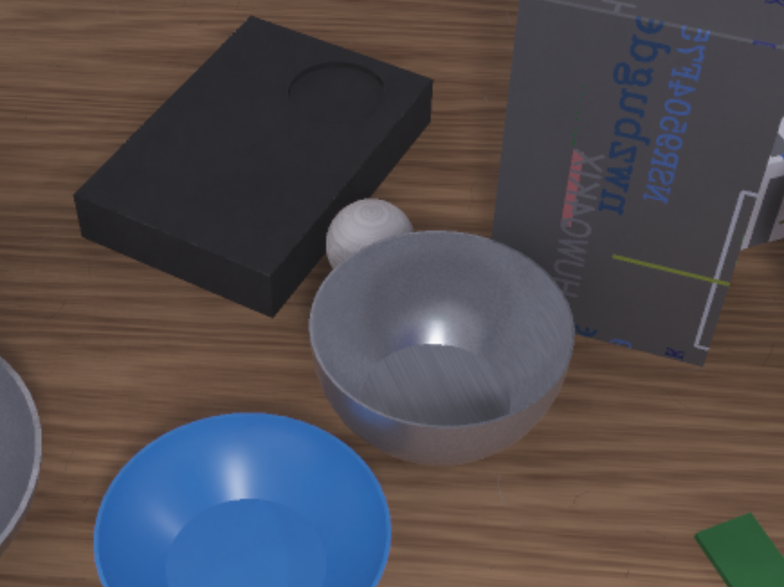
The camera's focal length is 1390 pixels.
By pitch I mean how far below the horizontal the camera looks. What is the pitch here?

47 deg.

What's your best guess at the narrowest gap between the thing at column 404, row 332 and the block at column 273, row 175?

36 mm.

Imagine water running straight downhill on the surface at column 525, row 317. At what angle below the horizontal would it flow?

68 deg.

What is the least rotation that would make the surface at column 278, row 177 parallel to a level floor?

0 deg.

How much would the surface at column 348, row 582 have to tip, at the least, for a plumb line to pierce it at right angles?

44 deg.

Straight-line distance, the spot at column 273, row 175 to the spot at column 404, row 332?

100 mm.

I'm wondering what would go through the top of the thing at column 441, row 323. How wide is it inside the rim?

101 mm.

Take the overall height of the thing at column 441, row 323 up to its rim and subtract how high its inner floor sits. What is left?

48 mm.

